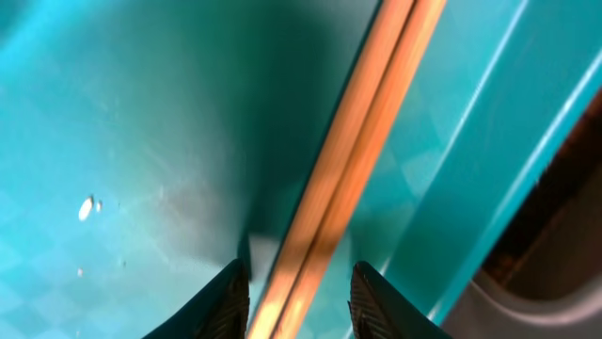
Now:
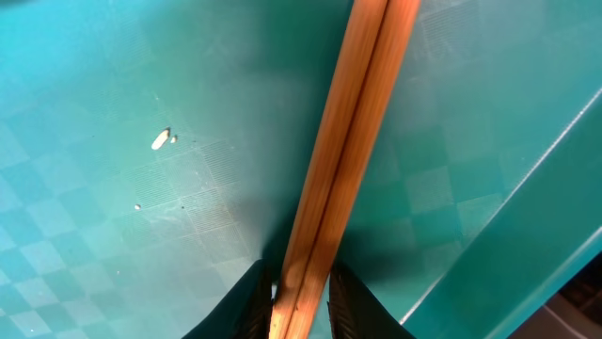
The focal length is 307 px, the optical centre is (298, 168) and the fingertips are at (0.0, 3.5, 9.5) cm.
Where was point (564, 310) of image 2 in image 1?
[488, 284]
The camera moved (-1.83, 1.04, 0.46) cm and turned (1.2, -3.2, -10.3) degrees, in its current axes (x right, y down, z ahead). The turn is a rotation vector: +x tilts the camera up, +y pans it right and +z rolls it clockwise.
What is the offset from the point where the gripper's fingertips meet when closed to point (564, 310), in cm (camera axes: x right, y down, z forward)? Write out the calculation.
In image 1: (488, 284)
Lens distortion: small
Corrected for the turn = (488, 284) rotated by (-1.2, 3.2, 10.3) degrees = (489, 331)
Disparity in x = 489 - 564 = -75 px
Pixels from centre = 489 - 298 = 191 px
Depth = (focal length × move right - pixels from centre × move ahead) / disparity = (307 × (-1.83) - 191 × 0.46) / (-75) = (-561.81 - 87.86) / (-75) = -649.67 / (-75) = 8.7 cm
Right of the camera = (x - centre x) × depth / focal length = (564 - 298) × 8.7 / 307 = 7.5 cm
Down from the camera = (y - centre y) × depth / focal length = (310 - 168) × 8.7 / 307 = 4.0 cm
Offset = (right, down, depth) - fingertips = (7.5, 4.0, 8.7) - (0.0, 3.5, 9.5) = (7.5, 0.5, -0.8) cm
If I closed now, would that point be between the fingertips? no
